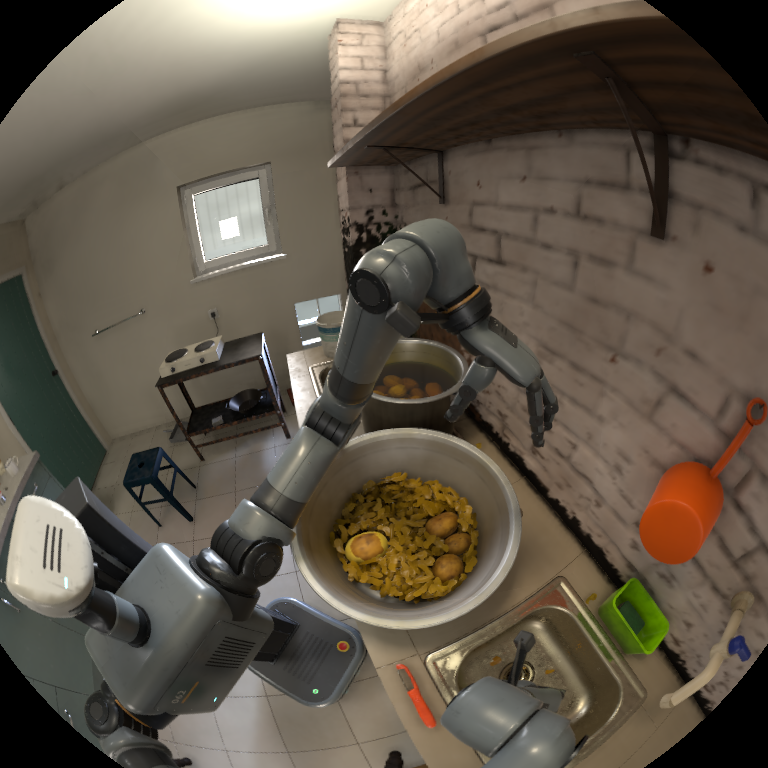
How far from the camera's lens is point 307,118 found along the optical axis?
1.357 m

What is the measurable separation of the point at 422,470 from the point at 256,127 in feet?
7.868

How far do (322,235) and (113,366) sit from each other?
224.6 centimetres

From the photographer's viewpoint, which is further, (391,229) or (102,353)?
(102,353)

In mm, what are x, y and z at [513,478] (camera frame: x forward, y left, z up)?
(717, -374, -273)

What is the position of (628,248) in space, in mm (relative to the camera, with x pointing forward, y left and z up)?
(298, -406, 225)

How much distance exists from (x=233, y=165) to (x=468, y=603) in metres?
2.518

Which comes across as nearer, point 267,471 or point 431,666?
point 431,666

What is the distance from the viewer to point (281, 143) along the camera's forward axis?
1.416m

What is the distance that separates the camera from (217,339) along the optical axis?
1681 mm

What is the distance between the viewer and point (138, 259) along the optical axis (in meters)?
1.418

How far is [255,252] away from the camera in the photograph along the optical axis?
1.873 metres

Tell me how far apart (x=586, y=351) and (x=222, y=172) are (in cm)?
236.1

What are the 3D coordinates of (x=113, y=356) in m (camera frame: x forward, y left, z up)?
(1.662, 2.429, 0.247)

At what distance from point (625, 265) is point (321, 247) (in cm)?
210.5

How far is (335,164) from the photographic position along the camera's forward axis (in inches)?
30.71

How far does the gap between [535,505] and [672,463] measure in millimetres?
407

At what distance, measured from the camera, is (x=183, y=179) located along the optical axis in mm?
1270

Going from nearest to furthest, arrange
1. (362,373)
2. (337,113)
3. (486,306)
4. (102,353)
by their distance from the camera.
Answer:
(486,306) → (362,373) → (337,113) → (102,353)

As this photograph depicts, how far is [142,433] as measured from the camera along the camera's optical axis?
6.812 ft

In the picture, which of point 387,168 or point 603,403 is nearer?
point 603,403

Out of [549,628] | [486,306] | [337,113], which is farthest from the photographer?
[337,113]

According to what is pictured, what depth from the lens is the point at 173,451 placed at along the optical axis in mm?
1902
